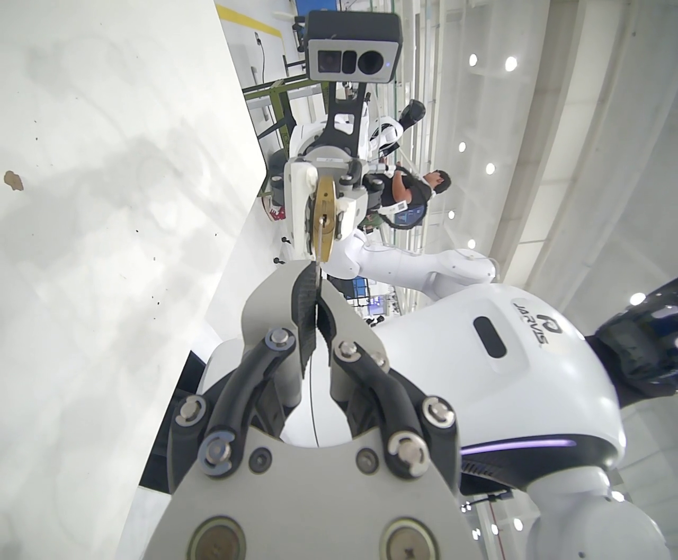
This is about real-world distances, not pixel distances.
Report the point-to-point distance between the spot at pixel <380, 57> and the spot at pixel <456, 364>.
Taking depth into account, the spot at pixel <380, 57> and the spot at pixel <456, 364> are 0.35 m apart.
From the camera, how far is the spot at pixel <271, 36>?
The estimated depth of the spot at pixel <271, 36> from the camera is 3.02 m.
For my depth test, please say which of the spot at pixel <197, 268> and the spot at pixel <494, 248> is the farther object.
Between the spot at pixel <494, 248> and the spot at pixel <197, 268>, the one that lies farther from the camera is the spot at pixel <494, 248>.
